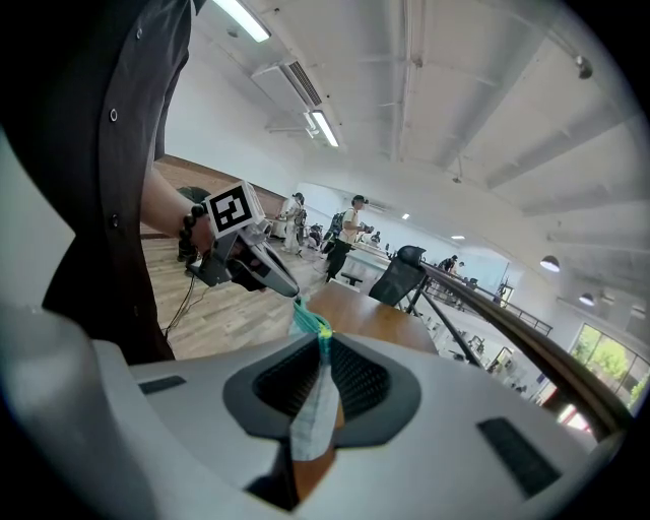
closest between the spot at pixel 222,184 and the spot at pixel 384,172: spot at pixel 222,184
deeper object, the spot at pixel 434,176 vs the spot at pixel 235,271: spot at pixel 434,176
depth at the spot at pixel 320,220 (meters): 5.3
measured depth of the spot at pixel 356,258 (meters): 2.1
depth of the spot at pixel 241,170 (meters): 2.8
real distance the spot at pixel 384,172 to the spot at pixel 241,170 (meters): 3.6
